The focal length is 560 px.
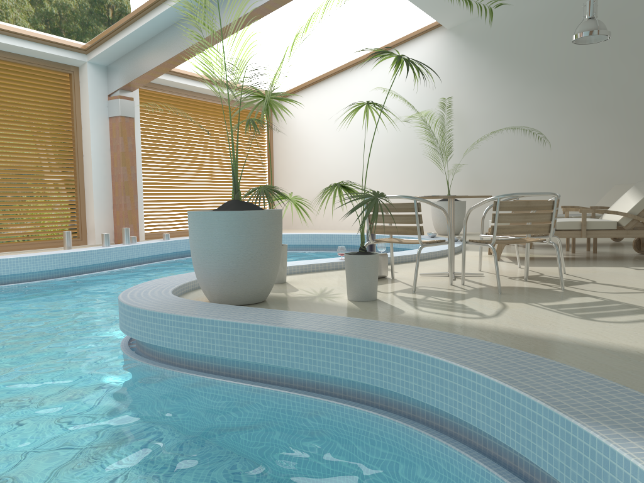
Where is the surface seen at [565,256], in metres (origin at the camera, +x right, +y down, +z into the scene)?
(2.83, 0.18, 6.48)

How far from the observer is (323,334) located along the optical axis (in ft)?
8.69

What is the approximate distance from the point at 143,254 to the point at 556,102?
7.88 meters

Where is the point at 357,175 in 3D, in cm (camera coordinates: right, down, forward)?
(81, -152, 1274)

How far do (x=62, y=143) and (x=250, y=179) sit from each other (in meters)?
4.96

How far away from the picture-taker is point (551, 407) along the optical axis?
1.65m

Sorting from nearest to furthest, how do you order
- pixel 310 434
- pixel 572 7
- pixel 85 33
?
pixel 310 434 → pixel 572 7 → pixel 85 33

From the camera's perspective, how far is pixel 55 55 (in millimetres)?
8794

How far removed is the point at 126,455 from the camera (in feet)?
7.00

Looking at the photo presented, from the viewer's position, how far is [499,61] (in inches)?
429

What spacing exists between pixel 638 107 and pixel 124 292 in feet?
30.8

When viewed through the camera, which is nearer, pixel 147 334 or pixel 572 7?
pixel 147 334

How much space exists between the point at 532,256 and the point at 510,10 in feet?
20.6

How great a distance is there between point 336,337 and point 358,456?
628mm

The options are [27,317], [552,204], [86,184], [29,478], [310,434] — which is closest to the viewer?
[29,478]

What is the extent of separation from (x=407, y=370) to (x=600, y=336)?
114 cm

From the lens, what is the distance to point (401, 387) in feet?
7.78

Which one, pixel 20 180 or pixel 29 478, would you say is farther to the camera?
pixel 20 180

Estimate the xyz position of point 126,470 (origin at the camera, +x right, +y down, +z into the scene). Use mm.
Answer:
(-706, 827, 2017)

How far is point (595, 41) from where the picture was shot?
26.6 feet

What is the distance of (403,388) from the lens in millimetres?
2362

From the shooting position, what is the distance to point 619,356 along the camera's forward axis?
2431 mm

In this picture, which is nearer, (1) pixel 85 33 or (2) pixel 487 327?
(2) pixel 487 327
